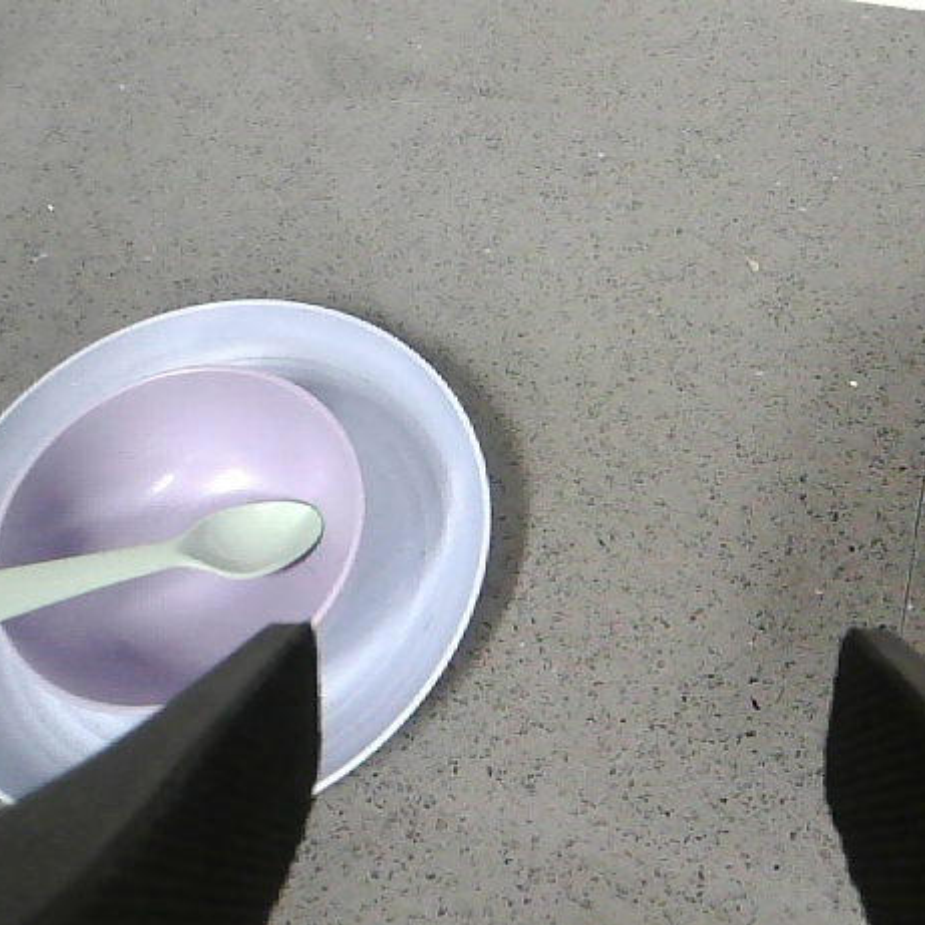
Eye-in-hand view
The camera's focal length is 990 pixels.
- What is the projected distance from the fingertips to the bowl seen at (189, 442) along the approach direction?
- roughly 28.4 centimeters
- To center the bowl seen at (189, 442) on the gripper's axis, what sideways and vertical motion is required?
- left: 15.9 centimeters / down: 7.5 centimeters
